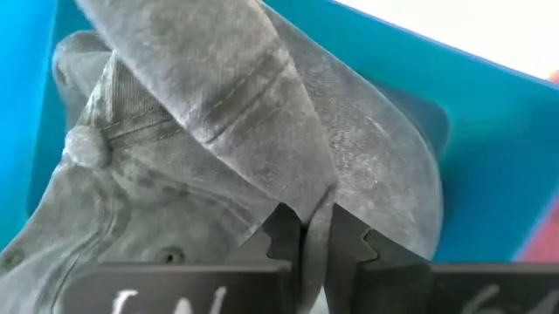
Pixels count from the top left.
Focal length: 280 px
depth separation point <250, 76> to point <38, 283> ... 0.03 m
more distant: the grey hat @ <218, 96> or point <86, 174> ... point <86, 174>
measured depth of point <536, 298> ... 0.04 m
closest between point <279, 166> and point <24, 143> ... point <279, 166>
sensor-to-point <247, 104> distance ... 0.10 m
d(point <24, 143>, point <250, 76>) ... 0.17 m
